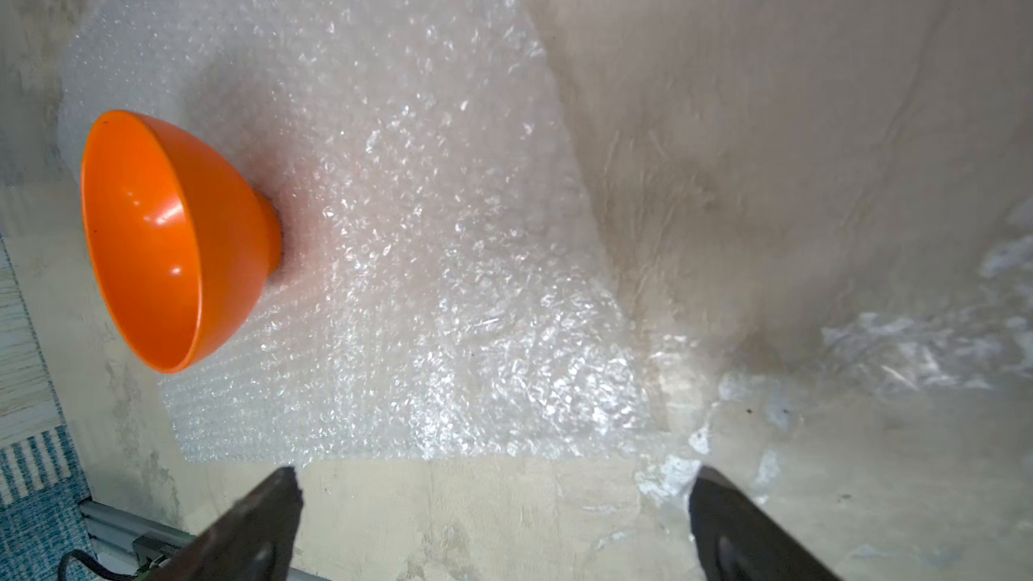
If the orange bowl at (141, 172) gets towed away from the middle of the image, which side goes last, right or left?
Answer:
Right.
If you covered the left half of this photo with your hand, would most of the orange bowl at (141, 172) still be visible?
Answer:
No.
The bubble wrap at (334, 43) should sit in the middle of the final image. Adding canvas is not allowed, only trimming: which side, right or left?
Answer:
Right.
